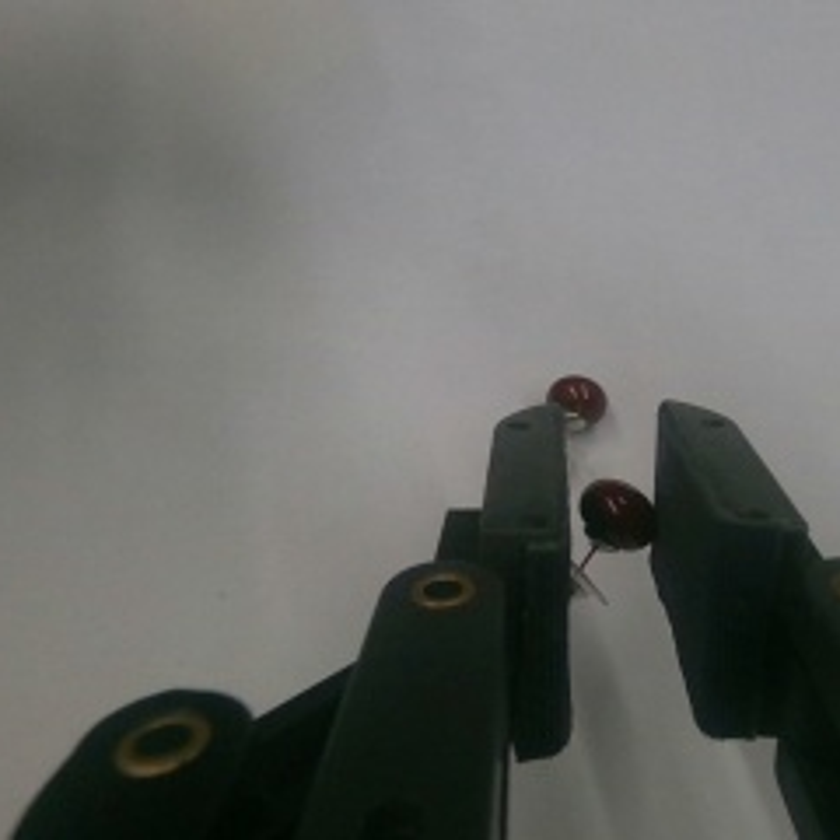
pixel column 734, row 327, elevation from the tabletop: 0 mm.
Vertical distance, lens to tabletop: 126 mm.
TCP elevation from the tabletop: 26 mm.
